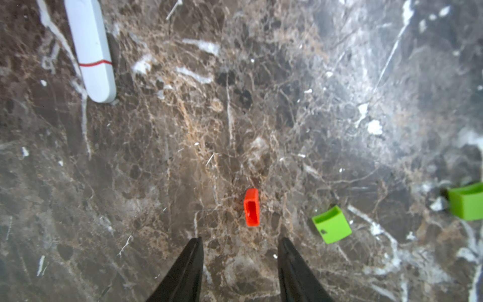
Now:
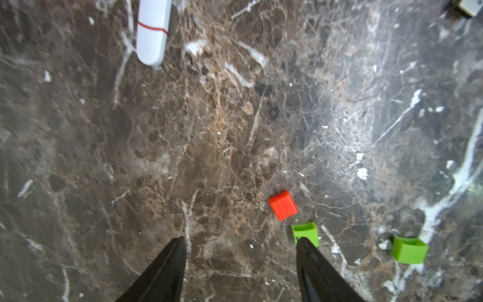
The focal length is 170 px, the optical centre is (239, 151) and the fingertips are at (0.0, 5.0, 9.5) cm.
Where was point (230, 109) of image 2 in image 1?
[198, 114]
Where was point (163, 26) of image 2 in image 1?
[103, 58]
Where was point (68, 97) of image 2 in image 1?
[48, 164]
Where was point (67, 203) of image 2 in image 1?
[79, 268]
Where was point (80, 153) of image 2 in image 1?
[75, 214]
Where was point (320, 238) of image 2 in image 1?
[352, 222]
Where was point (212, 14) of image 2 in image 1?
[147, 25]
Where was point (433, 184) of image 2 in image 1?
[475, 106]
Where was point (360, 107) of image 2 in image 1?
[341, 51]
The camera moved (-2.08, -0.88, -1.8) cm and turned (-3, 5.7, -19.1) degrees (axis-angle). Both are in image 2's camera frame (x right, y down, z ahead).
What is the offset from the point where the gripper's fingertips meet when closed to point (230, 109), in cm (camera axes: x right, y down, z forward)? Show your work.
In image 1: (198, 114)
Lens distortion: small
Corrected for the turn = (198, 114) rotated by (3, -5.7, 19.1) degrees = (196, 89)
Parallax in x = 196 - 230 = -34 px
Pixels from centre = 196 - 239 = -43 px
Depth = (focal length × move right - pixels from centre × move ahead) / parallax = (170 × (-2.08) - (-43) × (-1.8)) / (-34) = (-353.6 - 77.4) / (-34) = -431 / (-34) = 12.7 cm
Right of the camera ≈ -0.7 cm
Down from the camera ≈ -2.9 cm
From the fingertips = (right, down, depth) - fingertips = (-0.7, -2.9, 12.7) - (0.0, 5.0, 9.5) = (-0.7, -7.9, 3.2) cm
If I closed now, would that point be between the fingertips? no
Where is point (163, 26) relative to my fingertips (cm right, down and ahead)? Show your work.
In image 1: (103, 58)
Lens distortion: small
Corrected for the turn = (103, 58) rotated by (3, -5.7, 19.1) degrees = (113, -10)
Parallax in x = 113 - 163 = -50 px
Pixels from centre = 113 - 239 = -126 px
Depth = (focal length × move right - pixels from centre × move ahead) / parallax = (170 × (-2.08) - (-126) × (-1.8)) / (-50) = (-353.6 - 226.8) / (-50) = -580.4 / (-50) = 11.6 cm
Right of the camera ≈ -5.2 cm
Down from the camera ≈ -8.0 cm
From the fingertips = (right, down, depth) - fingertips = (-5.2, -8.0, 11.6) - (0.0, 5.0, 9.5) = (-5.2, -13.0, 2.1) cm
If I closed now, would that point be between the fingertips? no
